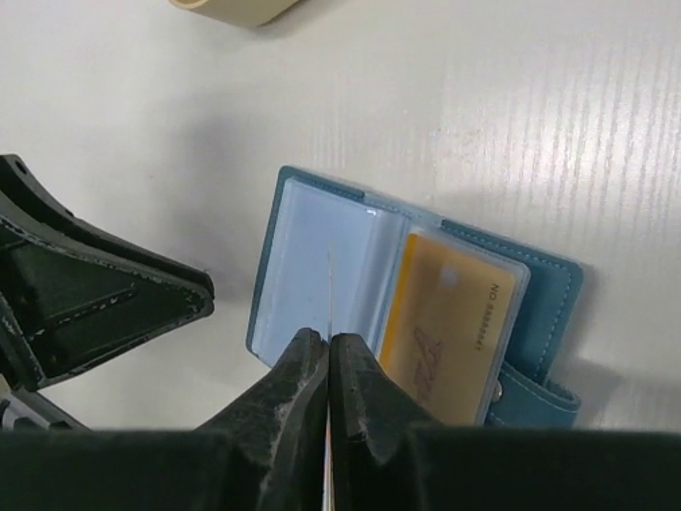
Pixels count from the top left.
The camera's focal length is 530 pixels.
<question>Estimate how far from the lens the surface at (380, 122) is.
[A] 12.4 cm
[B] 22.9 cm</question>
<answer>[B]</answer>
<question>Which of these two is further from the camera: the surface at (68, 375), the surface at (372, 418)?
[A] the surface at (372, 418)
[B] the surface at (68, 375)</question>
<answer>[B]</answer>
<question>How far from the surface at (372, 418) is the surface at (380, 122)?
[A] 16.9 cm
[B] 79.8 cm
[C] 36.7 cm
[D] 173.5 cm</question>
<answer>[A]</answer>
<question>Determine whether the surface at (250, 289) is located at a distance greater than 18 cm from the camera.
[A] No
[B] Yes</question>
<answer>[B]</answer>
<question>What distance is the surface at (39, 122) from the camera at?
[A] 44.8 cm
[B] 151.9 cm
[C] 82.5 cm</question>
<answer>[A]</answer>
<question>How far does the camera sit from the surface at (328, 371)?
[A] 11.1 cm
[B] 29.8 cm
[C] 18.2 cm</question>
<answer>[A]</answer>
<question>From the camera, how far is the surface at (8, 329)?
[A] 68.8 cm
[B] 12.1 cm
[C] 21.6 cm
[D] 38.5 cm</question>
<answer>[C]</answer>
